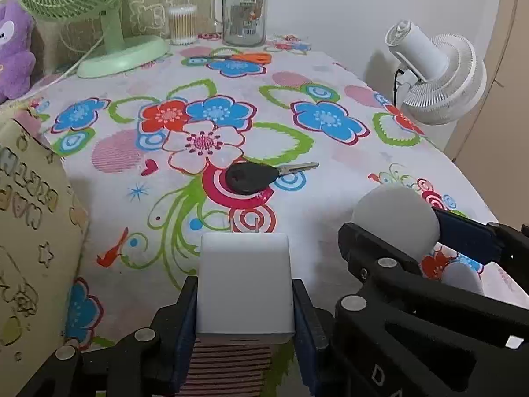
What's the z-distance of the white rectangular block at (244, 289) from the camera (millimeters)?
103 mm.
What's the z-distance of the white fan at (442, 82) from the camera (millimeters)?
460 mm.
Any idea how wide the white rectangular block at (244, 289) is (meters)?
0.037 m.
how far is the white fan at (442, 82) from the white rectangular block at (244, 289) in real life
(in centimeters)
69.4 cm.
